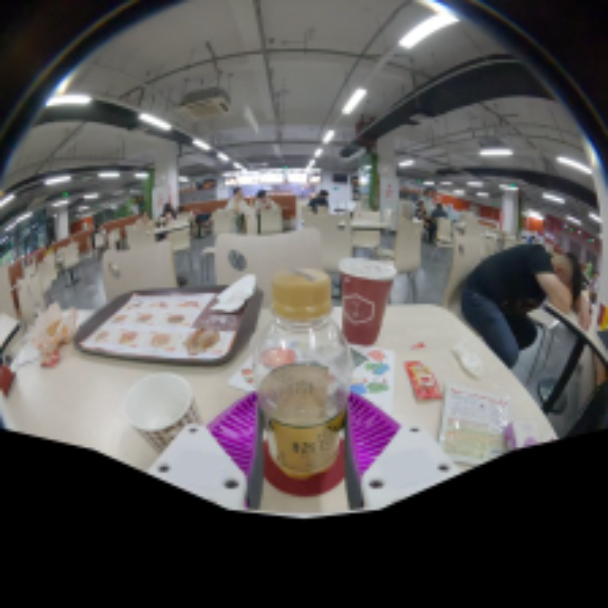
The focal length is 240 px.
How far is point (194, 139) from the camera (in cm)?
421.4
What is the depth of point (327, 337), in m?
0.11
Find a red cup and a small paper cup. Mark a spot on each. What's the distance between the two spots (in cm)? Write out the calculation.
Red cup: at (367, 294), depth ~ 32.9 cm
Small paper cup: at (161, 408), depth ~ 20.6 cm
Difference across the image ~ 27.8 cm
Depth difference = 32.9 - 20.6 = 12.3 cm
Total distance = sqrt(difference across the image**2 + depth difference**2) = sqrt(27.8**2 + 12.3**2) = 30.4 cm
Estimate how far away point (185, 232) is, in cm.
297.7
